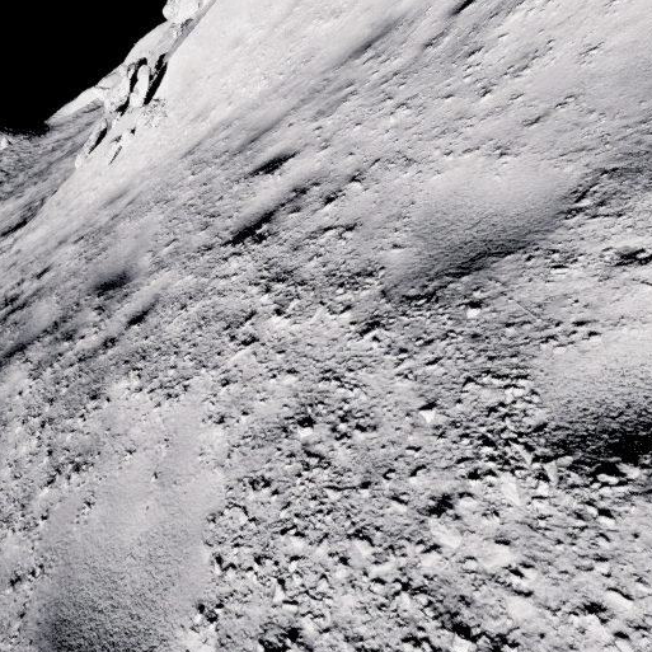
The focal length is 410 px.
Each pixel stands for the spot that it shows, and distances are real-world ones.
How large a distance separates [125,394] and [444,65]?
374cm

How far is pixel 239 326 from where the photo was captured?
2.84 meters

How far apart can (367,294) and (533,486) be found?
1282 millimetres

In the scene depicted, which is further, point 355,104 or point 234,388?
point 355,104

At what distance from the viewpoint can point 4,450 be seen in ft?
12.3

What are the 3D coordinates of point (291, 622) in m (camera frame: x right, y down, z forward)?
(-0.12, 1.07, 1.49)

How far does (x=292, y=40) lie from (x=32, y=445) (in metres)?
6.39

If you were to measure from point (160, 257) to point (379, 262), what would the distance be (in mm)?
3075

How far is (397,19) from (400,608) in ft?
17.6

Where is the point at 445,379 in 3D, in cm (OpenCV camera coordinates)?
(51, 22, 170)

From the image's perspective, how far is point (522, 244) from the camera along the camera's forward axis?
187cm

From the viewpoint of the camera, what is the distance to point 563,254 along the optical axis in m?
1.72

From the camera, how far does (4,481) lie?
11.1 ft

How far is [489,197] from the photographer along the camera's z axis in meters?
2.18

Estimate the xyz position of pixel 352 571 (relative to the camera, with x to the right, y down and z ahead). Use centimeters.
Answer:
(10, 88, 147)

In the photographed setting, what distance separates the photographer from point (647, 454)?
1.18 metres

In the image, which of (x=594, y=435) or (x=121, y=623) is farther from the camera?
(x=121, y=623)

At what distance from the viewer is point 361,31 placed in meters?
5.01

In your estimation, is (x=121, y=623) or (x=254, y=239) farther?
(x=254, y=239)

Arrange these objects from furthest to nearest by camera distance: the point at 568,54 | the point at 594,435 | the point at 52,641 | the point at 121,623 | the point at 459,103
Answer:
1. the point at 459,103
2. the point at 568,54
3. the point at 52,641
4. the point at 121,623
5. the point at 594,435

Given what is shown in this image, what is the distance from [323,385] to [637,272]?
1.42 meters

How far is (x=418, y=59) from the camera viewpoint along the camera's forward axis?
12.3 feet

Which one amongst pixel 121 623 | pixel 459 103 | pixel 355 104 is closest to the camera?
pixel 121 623
